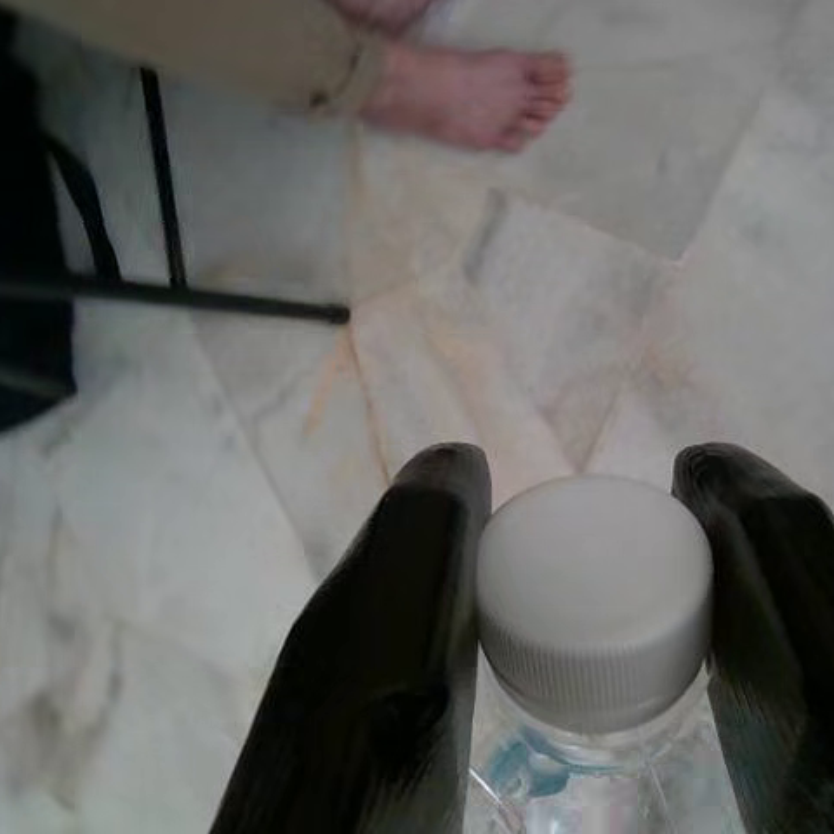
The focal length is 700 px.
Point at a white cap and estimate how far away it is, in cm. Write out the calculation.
Location: (593, 569)
Edges: (595, 476), (595, 732)
Apparent span = 732 - 476 = 256 px
Real span ≈ 3.0 cm
Depth = focal length * real span / apparent span = 700 * 3.0 / 256 = 8.2 cm
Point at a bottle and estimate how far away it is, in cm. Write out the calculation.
Location: (593, 728)
Edges: (483, 655), (706, 655)
Apparent span = 706 - 483 = 223 px
Real span ≈ 2.5 cm
Depth = focal length * real span / apparent span = 700 * 2.5 / 223 = 7.8 cm
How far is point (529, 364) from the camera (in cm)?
68.8
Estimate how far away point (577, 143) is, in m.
0.68
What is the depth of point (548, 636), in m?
0.07
